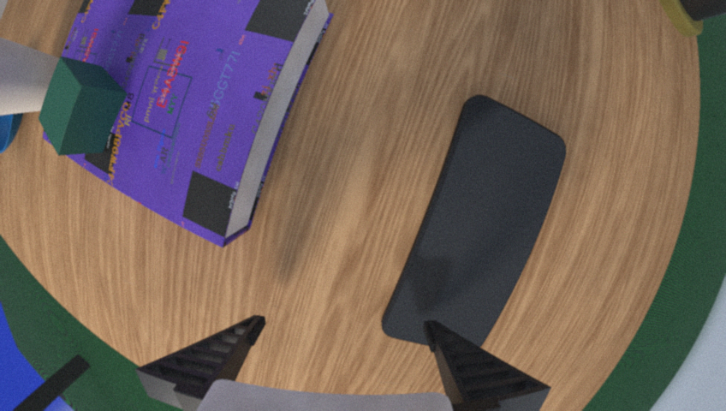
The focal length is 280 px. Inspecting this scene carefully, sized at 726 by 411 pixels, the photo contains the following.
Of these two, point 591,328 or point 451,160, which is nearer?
point 451,160

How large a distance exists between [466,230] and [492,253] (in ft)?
0.071

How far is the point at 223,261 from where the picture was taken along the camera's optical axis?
0.154 meters

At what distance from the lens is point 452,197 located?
0.137 metres

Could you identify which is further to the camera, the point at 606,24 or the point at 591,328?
the point at 591,328

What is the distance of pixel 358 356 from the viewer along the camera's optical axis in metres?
0.164

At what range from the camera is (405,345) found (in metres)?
0.162

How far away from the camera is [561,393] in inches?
6.92

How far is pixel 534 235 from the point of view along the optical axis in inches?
5.51

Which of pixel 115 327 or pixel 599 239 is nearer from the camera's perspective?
pixel 599 239

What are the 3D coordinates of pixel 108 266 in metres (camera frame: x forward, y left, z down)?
(0.158, 0.204, 0.049)

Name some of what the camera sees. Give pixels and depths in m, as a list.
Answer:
- block (80, 107): 0.077 m
- phone (477, 223): 0.139 m
- book (197, 100): 0.104 m

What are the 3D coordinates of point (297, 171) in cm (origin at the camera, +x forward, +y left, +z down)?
(14.4, 3.4, -1.8)

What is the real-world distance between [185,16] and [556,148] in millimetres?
207

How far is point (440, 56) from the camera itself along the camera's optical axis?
0.132 meters

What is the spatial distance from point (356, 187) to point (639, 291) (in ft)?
0.871

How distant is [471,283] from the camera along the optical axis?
0.145 metres

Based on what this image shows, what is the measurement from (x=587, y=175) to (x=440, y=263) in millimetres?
115
